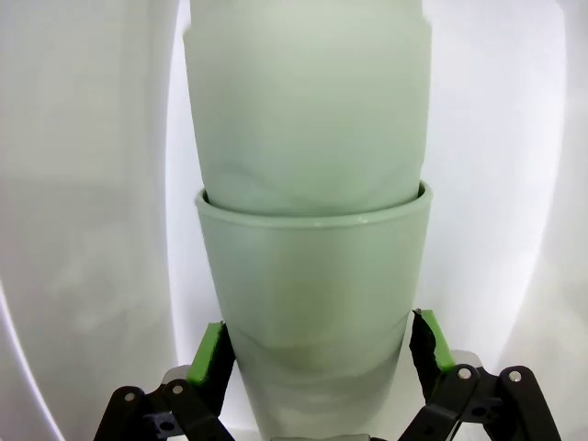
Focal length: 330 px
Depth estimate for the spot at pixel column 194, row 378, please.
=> The distance between the camera and the spot at pixel column 194, row 378 comes out to 9.8 cm.
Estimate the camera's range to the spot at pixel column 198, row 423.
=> The photo places the spot at pixel column 198, row 423 at a depth of 8.0 cm.
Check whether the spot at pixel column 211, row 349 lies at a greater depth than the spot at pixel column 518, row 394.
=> yes
